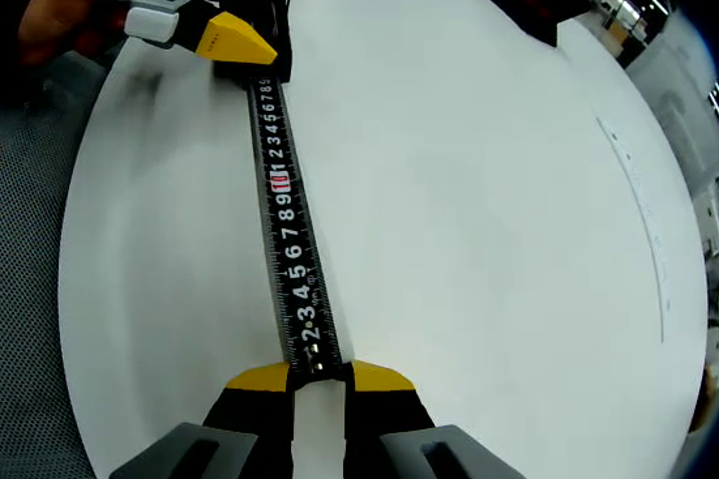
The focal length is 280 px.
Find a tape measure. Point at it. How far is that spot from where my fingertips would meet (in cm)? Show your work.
Where the fingertips would meet: pixel (328, 351), depth ≈ 12.5 cm
Tape measure: pixel (298, 283), depth ≈ 11.7 cm
Forward = object depth - fingertip depth = 11.7 - 12.5 = -0.8 cm
Right of the fingertips ≈ -1.4 cm
Down from the fingertips ≈ -3.7 cm
Straight-line distance = √(forward² + right² + down²) = √((-0.8)² + (-1.4)² + (-3.7)²) = 4.0 cm
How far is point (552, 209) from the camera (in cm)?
14.9
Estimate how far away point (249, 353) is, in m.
0.128
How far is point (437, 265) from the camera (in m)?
0.141
